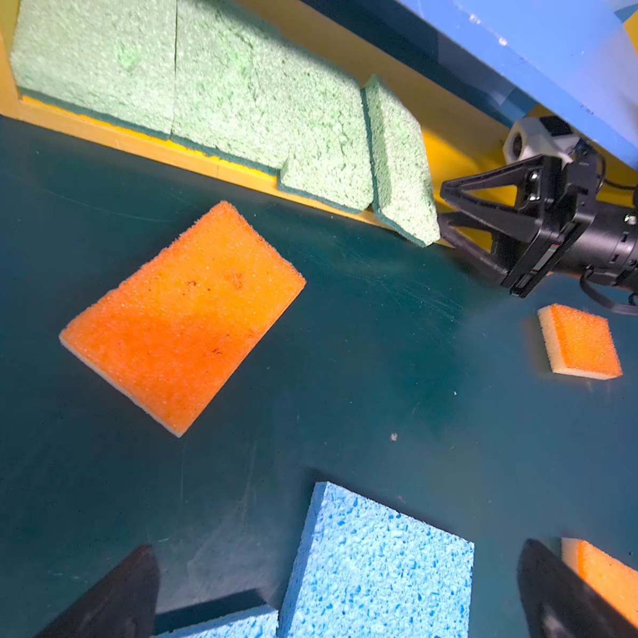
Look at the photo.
**Is this statement false or true: the small orange sponge at (x=170, y=333) is not to the left of the green sponge at (x=404, y=187)?**
false

**Is the claim 'the green sponge at (x=404, y=187) is nearer the camera than the small orange sponge at (x=170, y=333)' false?**
yes

**If the arm was aimed at the small orange sponge at (x=170, y=333) but stopped at the green sponge at (x=404, y=187), on which side of its target did it miss, left or right?**
right

**Rebuilding this photo as paper cutout layers, should the green sponge at (x=404, y=187) be placed in front of the small orange sponge at (x=170, y=333)?**
no

